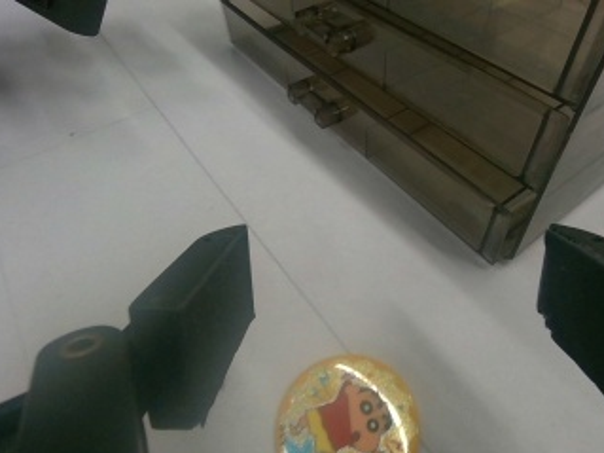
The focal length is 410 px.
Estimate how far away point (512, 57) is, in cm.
12.0
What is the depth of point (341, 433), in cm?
12.1
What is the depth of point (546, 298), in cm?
9.5
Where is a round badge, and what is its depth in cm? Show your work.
Pixel: (347, 412)
Opposite edges: (283, 404), (413, 404)
Apparent span = 413 − 283 = 130 px
Real span ≈ 4.1 cm
Depth = focal length × real span ÷ apparent span = 410 × 4.1 ÷ 130 = 12.9 cm
